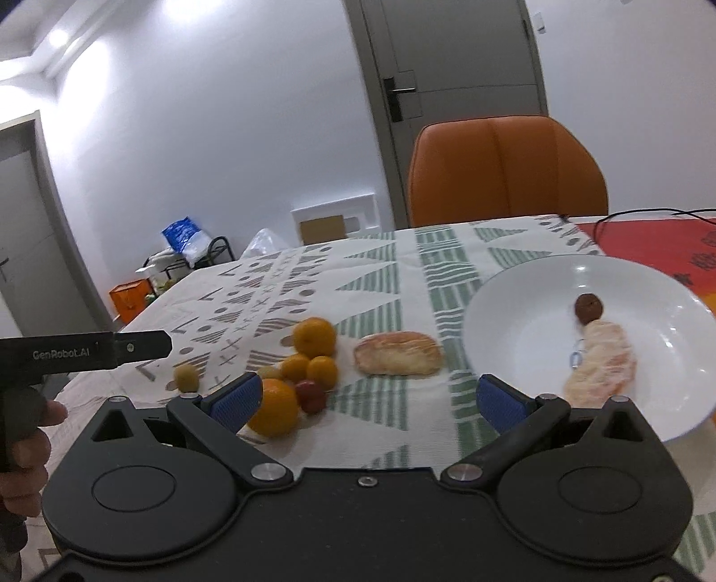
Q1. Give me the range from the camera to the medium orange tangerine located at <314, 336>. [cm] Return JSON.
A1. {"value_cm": 26.6}

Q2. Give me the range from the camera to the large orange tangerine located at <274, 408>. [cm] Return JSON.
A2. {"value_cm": 20.2}

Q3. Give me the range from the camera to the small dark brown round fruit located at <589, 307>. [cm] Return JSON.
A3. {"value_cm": 22.5}

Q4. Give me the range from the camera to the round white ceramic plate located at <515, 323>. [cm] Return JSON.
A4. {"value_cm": 24.4}

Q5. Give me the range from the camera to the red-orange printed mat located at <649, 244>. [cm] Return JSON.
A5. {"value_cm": 32.7}

